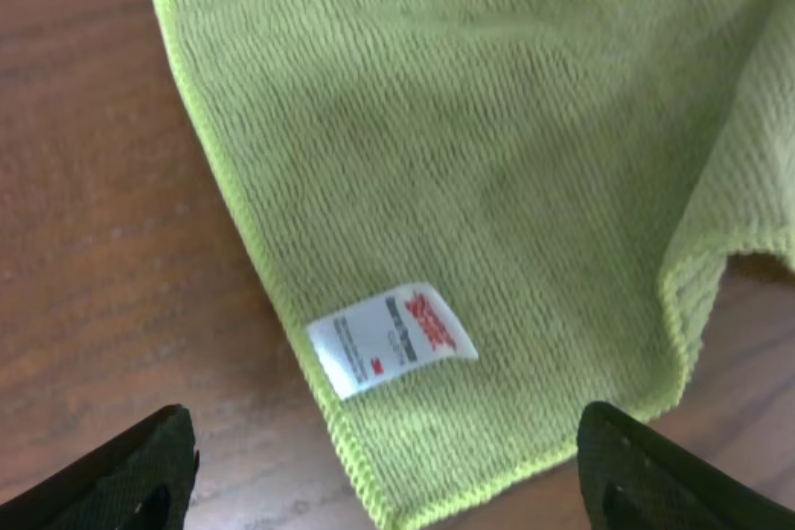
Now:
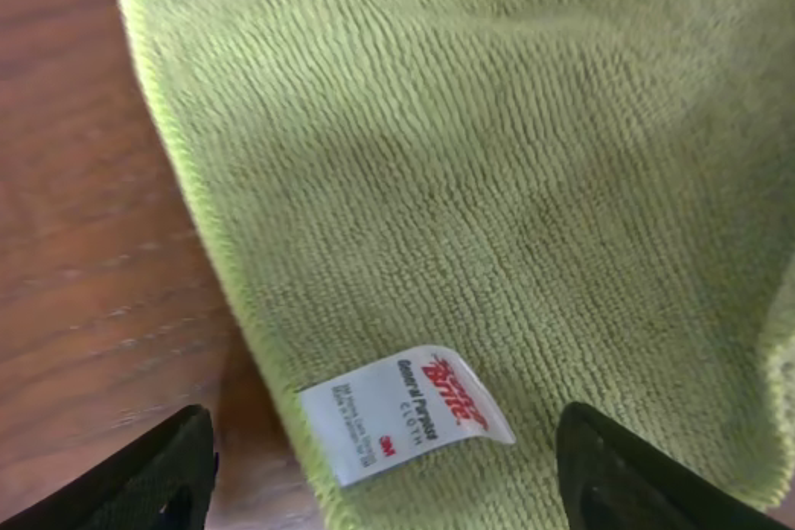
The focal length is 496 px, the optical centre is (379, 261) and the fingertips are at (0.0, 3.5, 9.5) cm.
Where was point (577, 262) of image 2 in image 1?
[528, 219]
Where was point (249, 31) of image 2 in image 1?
[265, 33]
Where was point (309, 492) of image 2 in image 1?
[315, 404]
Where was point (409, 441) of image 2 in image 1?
[394, 362]
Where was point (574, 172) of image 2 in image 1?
[525, 147]
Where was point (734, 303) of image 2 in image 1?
[651, 252]
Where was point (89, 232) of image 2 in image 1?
[130, 197]
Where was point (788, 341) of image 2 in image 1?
[675, 269]
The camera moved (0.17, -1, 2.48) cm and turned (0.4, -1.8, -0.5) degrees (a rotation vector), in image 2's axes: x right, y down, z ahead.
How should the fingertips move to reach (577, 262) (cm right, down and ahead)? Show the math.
In image 1: (528, 219)
Lens distortion: small
Corrected for the turn = (528, 219) rotated by (-0.4, 1.8, 0.5) degrees = (545, 223)
Shift in y = 223 - 262 = -39 px
Pixels from centre = 223 - 261 = -38 px
Depth = (focal length × move down - pixels from centre × move ahead) / shift = (496 × (-1) - (-38) × 2.48) / (-39) = (-496 - (-94.24)) / (-39) = -401.76 / (-39) = 10.3 cm
Right of the camera = (x - centre x) × depth / focal length = (577 - 379) × 10.3 / 496 = 4.1 cm
Down from the camera = (y - centre y) × depth / focal length = (262 - 261) × 10.3 / 496 = 0.0 cm
Offset = (right, down, depth) - fingertips = (4.1, 0.0, 10.3) - (0.0, 3.5, 9.5) = (4.1, -3.5, 0.8) cm
Between the fingers? no
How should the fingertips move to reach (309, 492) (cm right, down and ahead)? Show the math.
In image 1: (315, 404)
Lens distortion: small
Corrected for the turn = (315, 404) rotated by (-0.4, 1.8, 0.5) degrees = (329, 407)
Shift in y = 407 - 492 = -85 px
Pixels from centre = 407 - 261 = 146 px
Depth = (focal length × move down - pixels from centre × move ahead) / shift = (496 × (-1) - 146 × 2.48) / (-85) = (-496 - 362.08) / (-85) = -858.08 / (-85) = 10.1 cm
Right of the camera = (x - centre x) × depth / focal length = (309 - 379) × 10.1 / 496 = -1.4 cm
Down from the camera = (y - centre y) × depth / focal length = (492 - 261) × 10.1 / 496 = 4.7 cm
Offset = (right, down, depth) - fingertips = (-1.4, 4.7, 10.1) - (0.0, 3.5, 9.5) = (-1.4, 1.2, 0.6) cm
Between the fingers? maybe
